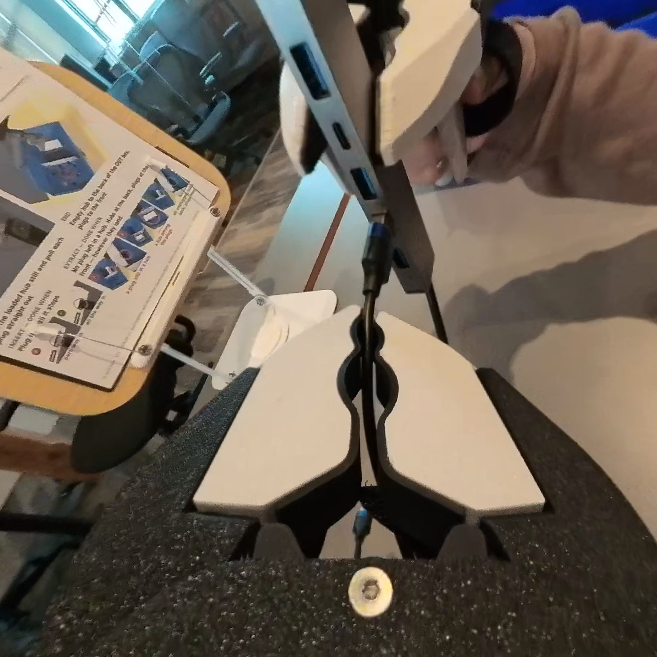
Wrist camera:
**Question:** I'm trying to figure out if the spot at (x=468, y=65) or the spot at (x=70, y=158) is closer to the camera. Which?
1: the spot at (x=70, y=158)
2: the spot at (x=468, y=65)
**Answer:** 2

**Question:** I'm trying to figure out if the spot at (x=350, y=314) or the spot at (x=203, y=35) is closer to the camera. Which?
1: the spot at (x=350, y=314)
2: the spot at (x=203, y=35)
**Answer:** 1

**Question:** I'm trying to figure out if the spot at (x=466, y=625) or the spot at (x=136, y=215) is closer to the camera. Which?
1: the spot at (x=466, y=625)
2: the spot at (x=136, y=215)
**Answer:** 1

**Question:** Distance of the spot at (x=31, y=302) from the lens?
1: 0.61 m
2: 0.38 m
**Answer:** 2

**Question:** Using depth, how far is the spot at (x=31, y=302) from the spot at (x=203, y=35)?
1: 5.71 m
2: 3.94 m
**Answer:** 2

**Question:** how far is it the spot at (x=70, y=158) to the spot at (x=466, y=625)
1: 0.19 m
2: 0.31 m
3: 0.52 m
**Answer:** 3

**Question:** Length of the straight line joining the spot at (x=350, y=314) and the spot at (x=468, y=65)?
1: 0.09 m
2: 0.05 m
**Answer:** 1

